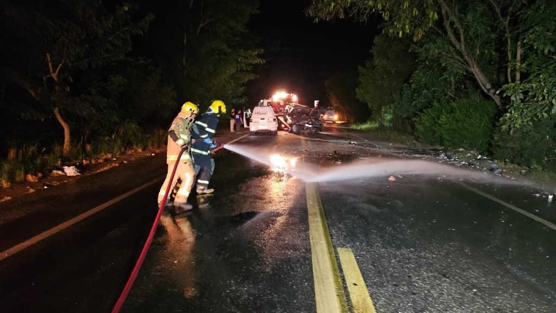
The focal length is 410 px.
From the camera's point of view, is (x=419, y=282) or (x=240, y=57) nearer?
(x=419, y=282)

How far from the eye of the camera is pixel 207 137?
7.76m

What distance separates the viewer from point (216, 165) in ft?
38.6

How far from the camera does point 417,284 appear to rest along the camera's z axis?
13.1 ft

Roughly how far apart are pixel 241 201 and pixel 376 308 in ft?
13.5

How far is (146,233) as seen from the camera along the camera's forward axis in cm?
553

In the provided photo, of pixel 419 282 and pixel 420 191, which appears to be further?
pixel 420 191

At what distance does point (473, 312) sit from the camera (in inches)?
138

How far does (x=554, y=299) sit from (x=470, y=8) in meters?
11.0

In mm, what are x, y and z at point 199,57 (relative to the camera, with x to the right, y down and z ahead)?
(-4690, -5928, 24906)

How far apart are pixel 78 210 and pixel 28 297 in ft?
10.4

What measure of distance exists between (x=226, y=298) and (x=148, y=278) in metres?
0.92

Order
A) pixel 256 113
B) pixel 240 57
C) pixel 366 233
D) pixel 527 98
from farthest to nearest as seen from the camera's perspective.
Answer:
pixel 240 57 → pixel 256 113 → pixel 527 98 → pixel 366 233

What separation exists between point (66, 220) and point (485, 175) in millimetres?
9564

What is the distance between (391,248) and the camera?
496 centimetres

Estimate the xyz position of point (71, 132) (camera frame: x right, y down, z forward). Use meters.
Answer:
(-6.97, -0.81, 14.01)

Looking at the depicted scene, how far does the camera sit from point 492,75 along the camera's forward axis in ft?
48.9

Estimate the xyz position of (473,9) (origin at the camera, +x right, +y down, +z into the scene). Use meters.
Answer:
(5.91, -4.43, 12.55)

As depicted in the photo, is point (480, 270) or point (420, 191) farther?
point (420, 191)

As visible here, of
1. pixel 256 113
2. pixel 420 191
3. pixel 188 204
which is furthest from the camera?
pixel 256 113

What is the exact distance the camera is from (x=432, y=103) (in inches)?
778

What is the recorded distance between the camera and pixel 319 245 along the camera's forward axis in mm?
4992

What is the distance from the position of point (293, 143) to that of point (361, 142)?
12.3ft
